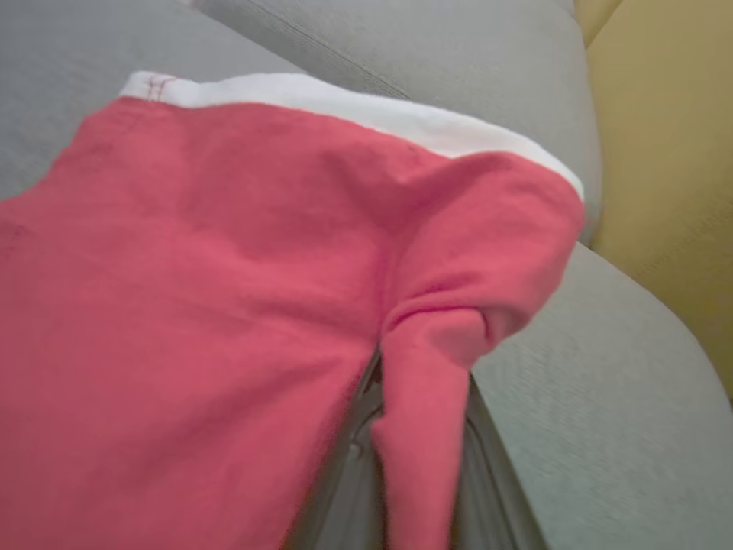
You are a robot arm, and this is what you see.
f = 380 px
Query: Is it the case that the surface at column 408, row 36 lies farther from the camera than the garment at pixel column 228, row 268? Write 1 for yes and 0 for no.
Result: 1
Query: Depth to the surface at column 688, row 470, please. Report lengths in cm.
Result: 20.5 centimeters
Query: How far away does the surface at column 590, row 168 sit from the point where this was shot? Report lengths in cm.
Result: 51.7 centimeters
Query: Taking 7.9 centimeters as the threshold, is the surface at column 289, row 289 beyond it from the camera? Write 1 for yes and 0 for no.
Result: 1
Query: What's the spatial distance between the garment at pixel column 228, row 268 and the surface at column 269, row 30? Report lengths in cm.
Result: 40.4 centimeters
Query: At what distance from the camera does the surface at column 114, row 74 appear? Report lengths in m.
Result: 0.204 meters
